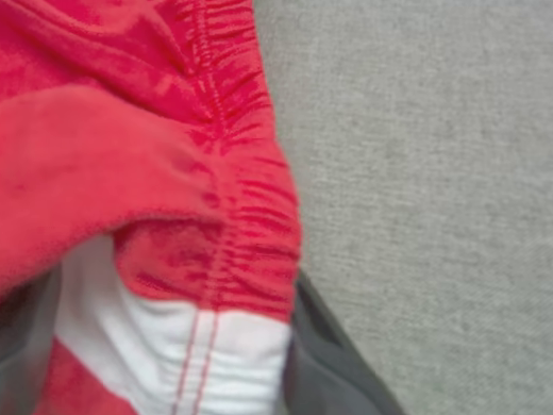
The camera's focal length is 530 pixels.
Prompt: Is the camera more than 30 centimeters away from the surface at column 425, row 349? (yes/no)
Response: No

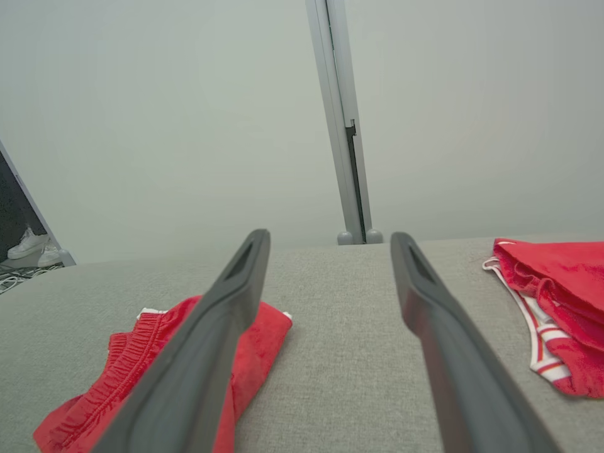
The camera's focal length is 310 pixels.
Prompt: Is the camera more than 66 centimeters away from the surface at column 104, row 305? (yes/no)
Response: No

